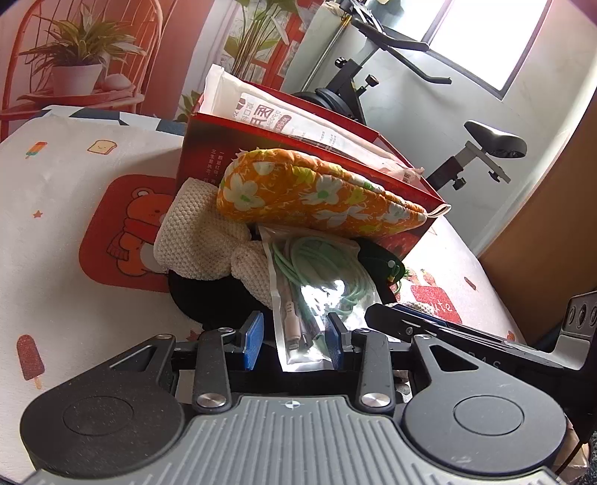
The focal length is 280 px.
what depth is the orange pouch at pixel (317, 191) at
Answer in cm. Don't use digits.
Seventeen centimetres.
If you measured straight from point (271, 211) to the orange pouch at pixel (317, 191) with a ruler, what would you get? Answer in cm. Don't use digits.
Three centimetres.
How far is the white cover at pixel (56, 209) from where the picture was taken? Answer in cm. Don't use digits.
Twenty centimetres.
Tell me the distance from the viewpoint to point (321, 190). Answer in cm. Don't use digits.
Seventeen centimetres.
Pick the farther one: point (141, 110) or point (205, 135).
Point (141, 110).
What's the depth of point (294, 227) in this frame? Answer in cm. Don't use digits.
Twenty-one centimetres.
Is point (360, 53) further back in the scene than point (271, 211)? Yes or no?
Yes.
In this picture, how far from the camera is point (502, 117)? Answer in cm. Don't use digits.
Seventy-four centimetres.
